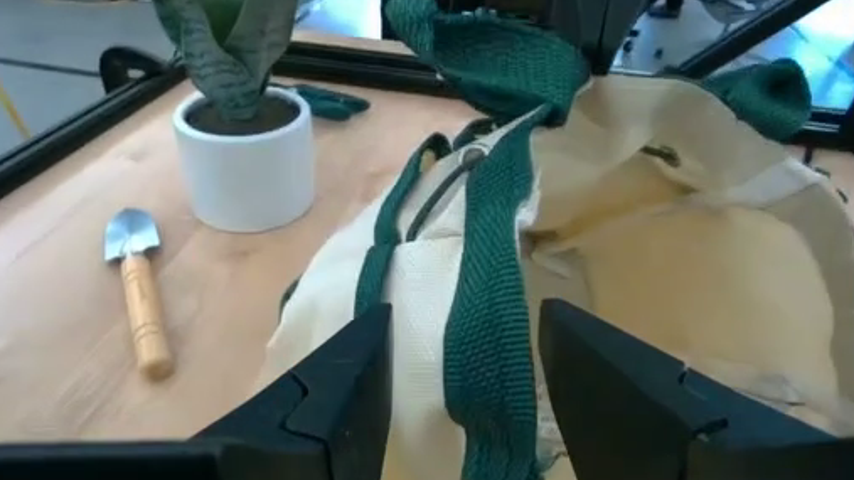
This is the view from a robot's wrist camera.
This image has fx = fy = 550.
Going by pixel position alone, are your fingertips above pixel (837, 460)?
Yes
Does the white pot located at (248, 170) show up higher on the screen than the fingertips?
Yes
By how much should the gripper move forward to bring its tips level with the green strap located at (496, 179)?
0.8 inches
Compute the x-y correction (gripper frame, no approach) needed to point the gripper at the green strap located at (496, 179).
Right by 0.3 inches, up by 0.9 inches
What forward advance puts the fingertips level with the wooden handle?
7.4 inches
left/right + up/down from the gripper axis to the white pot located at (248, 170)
Left by 4.7 inches, down by 1.4 inches
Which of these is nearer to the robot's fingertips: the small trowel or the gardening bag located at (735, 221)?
The gardening bag
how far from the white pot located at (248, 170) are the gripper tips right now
11.2 inches
